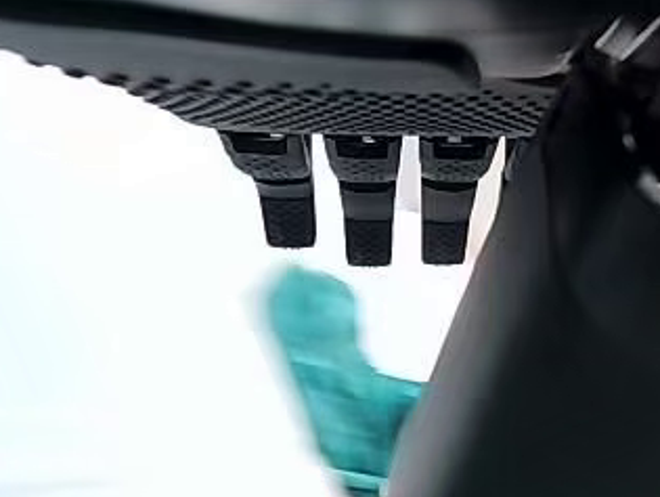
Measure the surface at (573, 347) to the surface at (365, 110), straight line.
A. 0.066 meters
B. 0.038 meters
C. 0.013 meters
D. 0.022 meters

B

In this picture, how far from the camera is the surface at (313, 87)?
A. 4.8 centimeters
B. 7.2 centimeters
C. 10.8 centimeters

B

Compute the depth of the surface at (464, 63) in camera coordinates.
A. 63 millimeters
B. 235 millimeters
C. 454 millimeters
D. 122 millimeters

A

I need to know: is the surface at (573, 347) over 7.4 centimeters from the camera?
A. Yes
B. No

B

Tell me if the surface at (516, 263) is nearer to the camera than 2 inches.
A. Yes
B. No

B

